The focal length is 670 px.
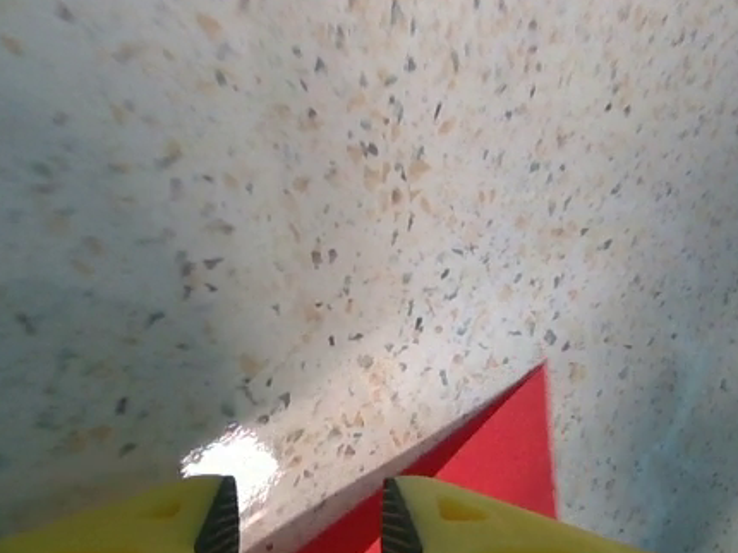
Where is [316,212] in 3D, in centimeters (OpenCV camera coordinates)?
(-0.8, -1.0, 10.3)

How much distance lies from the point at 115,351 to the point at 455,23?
0.08 meters

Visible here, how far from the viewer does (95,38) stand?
0.07m

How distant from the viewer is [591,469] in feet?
0.59

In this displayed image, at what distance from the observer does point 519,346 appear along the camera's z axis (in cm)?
14.7

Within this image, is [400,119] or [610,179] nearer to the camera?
[400,119]

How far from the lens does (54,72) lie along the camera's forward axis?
73mm

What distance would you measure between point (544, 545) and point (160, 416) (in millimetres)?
51

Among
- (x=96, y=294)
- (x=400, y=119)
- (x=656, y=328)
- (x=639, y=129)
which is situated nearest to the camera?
(x=96, y=294)

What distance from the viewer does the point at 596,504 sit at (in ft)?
0.61

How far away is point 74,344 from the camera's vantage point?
80 mm

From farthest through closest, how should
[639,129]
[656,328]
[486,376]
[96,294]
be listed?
[656,328]
[639,129]
[486,376]
[96,294]

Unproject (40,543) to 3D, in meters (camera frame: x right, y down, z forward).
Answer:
(-0.034, 0.028, 0.067)

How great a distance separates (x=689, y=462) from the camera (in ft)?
0.75

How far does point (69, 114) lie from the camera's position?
7.5 cm

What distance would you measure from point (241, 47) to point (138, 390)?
4.8 cm

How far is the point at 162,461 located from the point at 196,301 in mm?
23

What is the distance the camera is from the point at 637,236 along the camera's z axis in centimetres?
17.5

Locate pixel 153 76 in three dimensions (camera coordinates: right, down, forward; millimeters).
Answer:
(-27, -25, 81)

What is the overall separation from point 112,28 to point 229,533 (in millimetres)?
64

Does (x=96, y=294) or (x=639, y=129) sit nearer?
(x=96, y=294)

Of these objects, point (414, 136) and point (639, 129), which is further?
point (639, 129)
